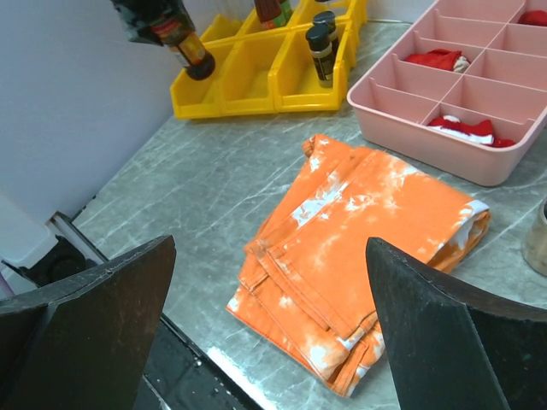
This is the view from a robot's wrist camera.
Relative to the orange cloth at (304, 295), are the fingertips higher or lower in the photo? higher
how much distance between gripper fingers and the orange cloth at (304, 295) 26.8 centimeters
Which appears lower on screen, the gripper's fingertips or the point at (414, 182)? the gripper's fingertips
